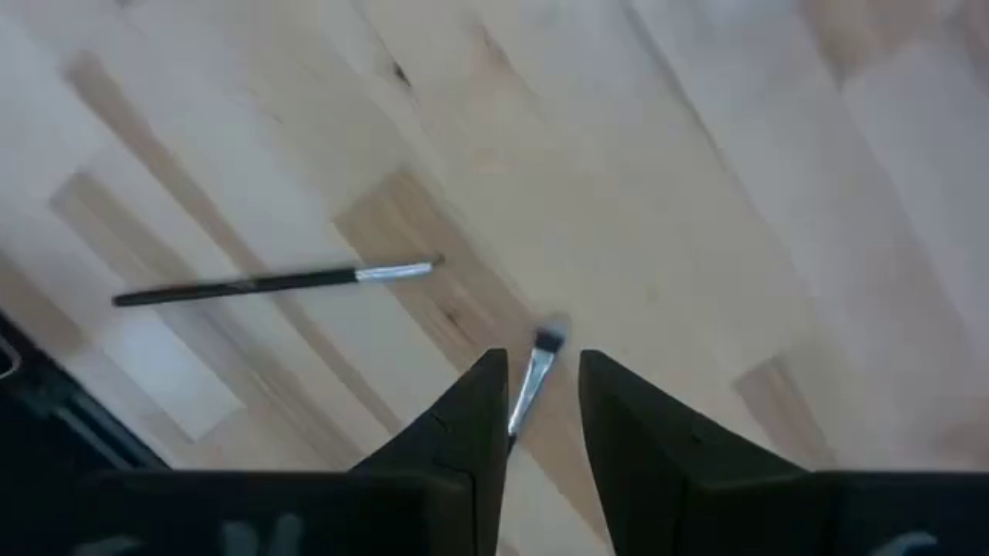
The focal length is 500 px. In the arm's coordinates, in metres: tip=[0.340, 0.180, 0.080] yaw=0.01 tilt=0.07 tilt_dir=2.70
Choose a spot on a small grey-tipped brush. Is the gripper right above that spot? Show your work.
Small grey-tipped brush: pixel (550, 332)
Going straight down, the gripper lands at: (540, 258)
Offset right in the image ≈ 0.005 m
Offset up in the image ≈ -0.030 m
Image right, in the arm's axes = (cos(yaw), sin(yaw)) = (cos(0.01), sin(0.01)) = (1.000, 0.010)
Image up, in the arm's axes = (-sin(yaw), cos(yaw)) = (-0.010, 1.000)
Move = offset right × image right + offset up × image up = 0.005 × (1.000, 0.010) + (-0.030) × (-0.010, 1.000) = (0.005, -0.030) m
Goal = tip + move = (0.340, 0.180) + (0.005, -0.030) = (0.345, 0.150) m
Length of the move = √(0.005² + (-0.030)²) = 0.030 m
Lined up (within 0.02 m)? 0.030 ≥ 0.02, so no
